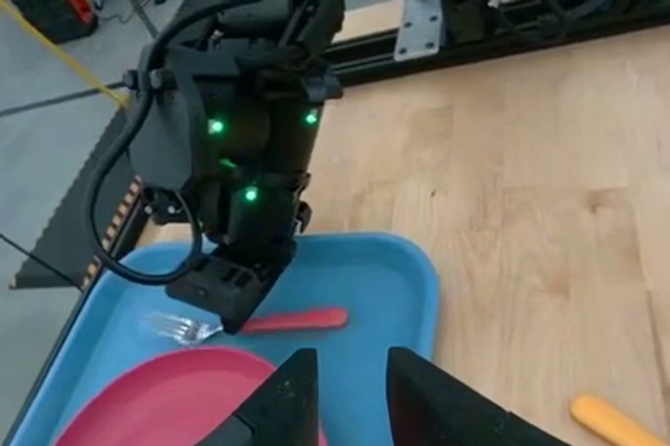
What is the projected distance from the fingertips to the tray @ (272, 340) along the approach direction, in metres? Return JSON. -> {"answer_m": 0.292}
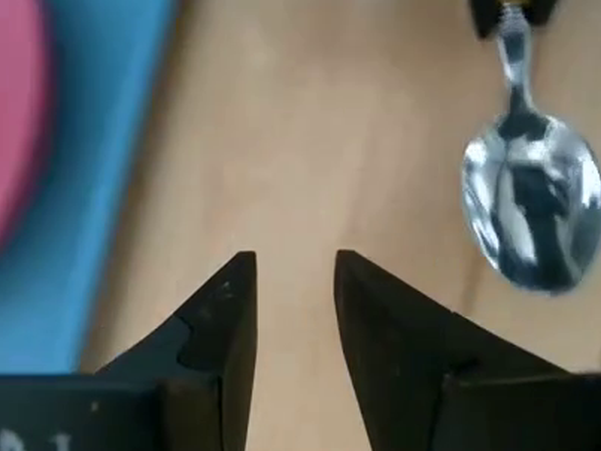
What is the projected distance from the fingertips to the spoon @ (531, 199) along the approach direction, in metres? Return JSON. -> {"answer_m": 0.036}
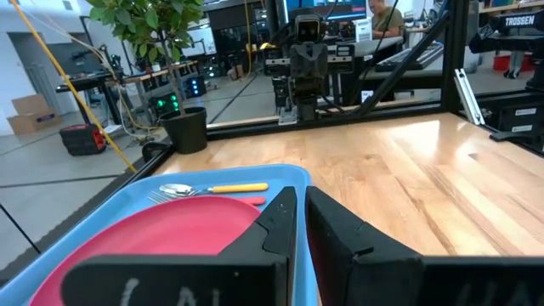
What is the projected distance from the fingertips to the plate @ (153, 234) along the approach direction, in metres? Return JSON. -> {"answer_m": 0.230}
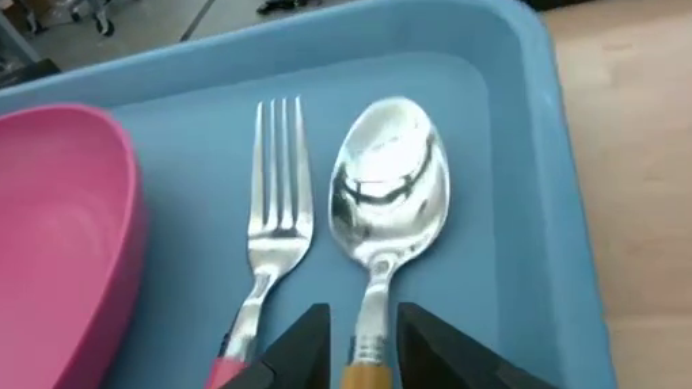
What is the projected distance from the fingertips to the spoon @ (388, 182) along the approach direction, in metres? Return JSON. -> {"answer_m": 0.044}
